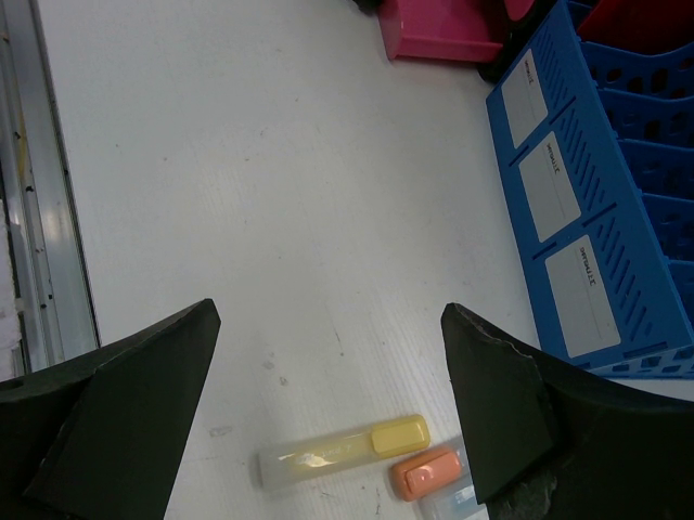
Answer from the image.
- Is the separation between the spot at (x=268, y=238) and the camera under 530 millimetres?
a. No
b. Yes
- b
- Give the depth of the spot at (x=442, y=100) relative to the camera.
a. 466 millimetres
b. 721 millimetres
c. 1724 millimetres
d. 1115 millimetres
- a
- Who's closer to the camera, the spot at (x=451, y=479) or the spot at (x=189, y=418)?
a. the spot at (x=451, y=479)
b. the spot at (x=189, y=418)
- b
